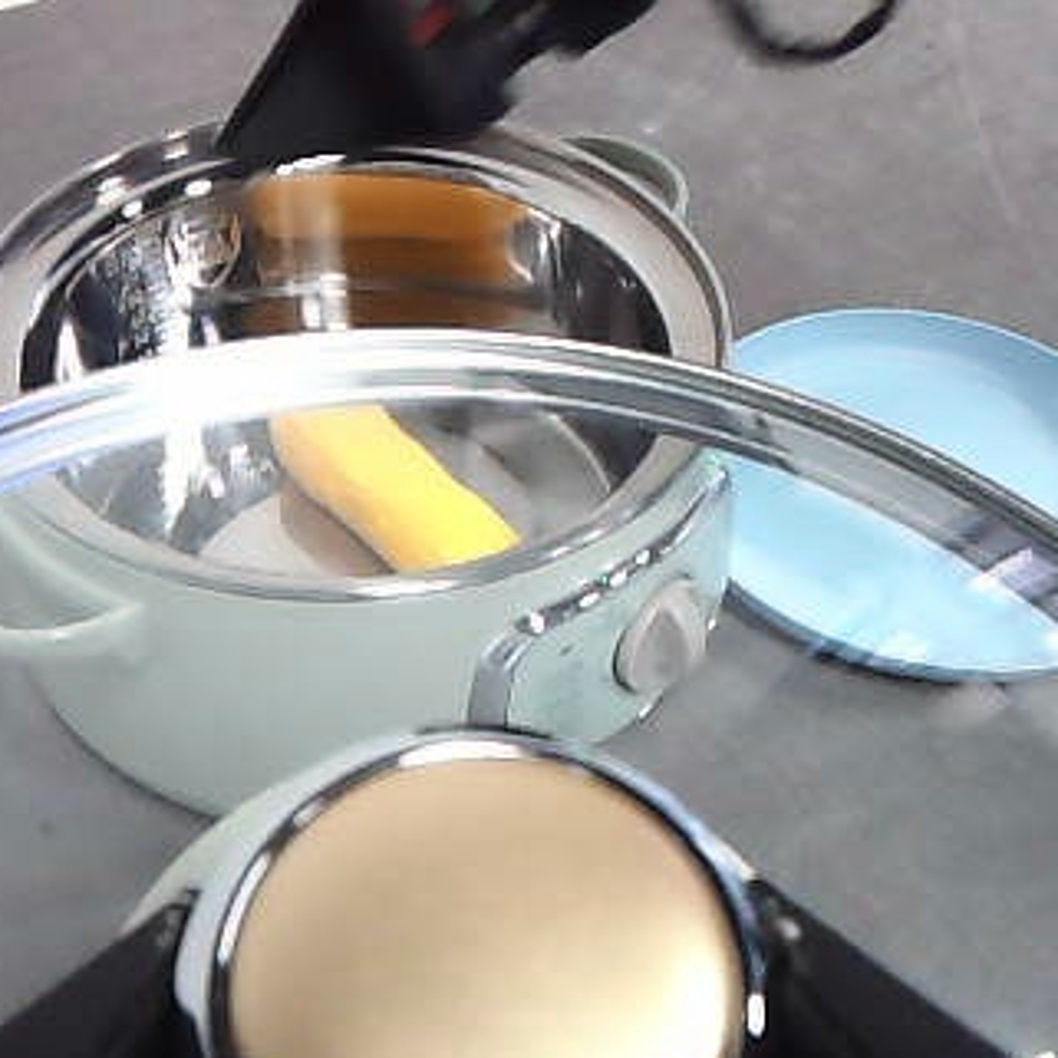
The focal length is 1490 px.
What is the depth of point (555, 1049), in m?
0.098
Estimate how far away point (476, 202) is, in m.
0.529
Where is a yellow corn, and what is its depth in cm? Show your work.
Location: (446, 515)
Opposite edges: (352, 528), (424, 447)
Size in pixels = √((424 - 352)² + (528 - 447)²) = 108 px
Physical size ≈ 3.0 cm
Depth = focal length × physical size / size in pixels = 1490 × 3.0 / 108 = 41.4 cm
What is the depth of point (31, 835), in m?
0.492
